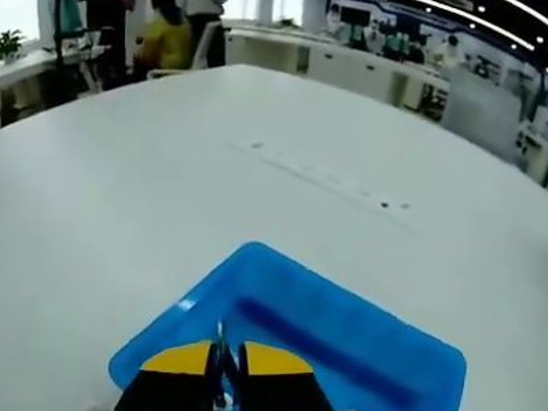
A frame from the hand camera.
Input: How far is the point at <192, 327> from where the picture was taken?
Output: 6.3 inches
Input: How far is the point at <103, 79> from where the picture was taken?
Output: 69.6 inches
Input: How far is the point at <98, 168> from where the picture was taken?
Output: 12.9 inches
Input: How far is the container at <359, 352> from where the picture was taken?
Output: 6.9 inches
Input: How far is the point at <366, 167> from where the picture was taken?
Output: 17.0 inches
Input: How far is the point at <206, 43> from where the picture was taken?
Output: 66.8 inches
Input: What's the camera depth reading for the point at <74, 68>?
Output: 64.3 inches
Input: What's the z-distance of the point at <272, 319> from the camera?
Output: 7.8 inches
